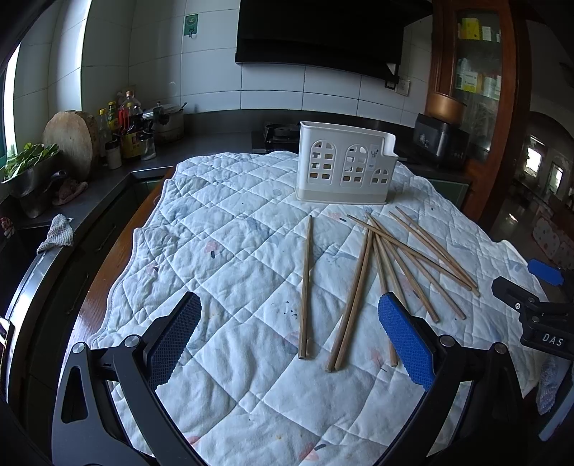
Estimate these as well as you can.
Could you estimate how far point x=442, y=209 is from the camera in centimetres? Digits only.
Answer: 44.7
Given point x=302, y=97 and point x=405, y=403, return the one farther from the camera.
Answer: point x=302, y=97
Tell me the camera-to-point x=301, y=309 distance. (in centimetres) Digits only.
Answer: 22.0
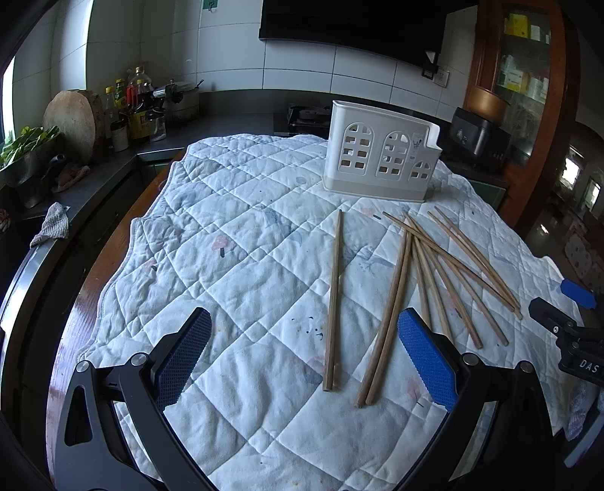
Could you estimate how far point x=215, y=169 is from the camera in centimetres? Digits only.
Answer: 40.8
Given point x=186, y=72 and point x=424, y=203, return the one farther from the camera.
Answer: point x=186, y=72
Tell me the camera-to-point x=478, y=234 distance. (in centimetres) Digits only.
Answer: 33.5
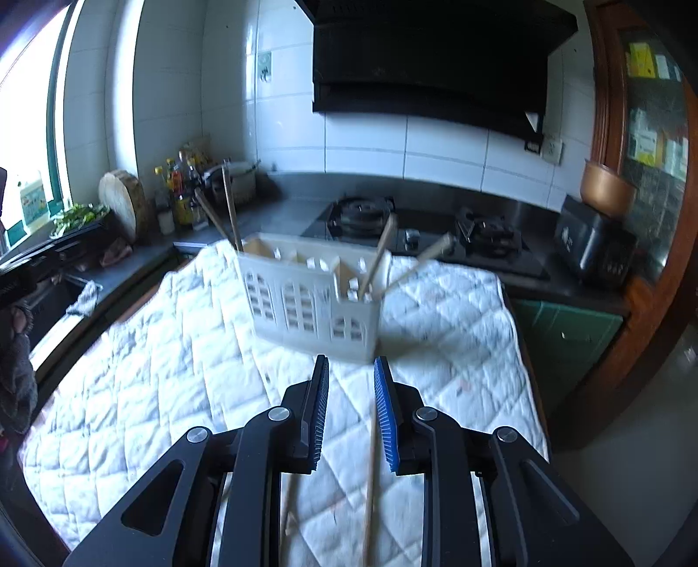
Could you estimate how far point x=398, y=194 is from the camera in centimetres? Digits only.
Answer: 101.9
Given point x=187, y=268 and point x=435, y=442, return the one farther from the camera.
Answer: point x=187, y=268
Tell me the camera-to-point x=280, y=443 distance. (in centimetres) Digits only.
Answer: 6.7
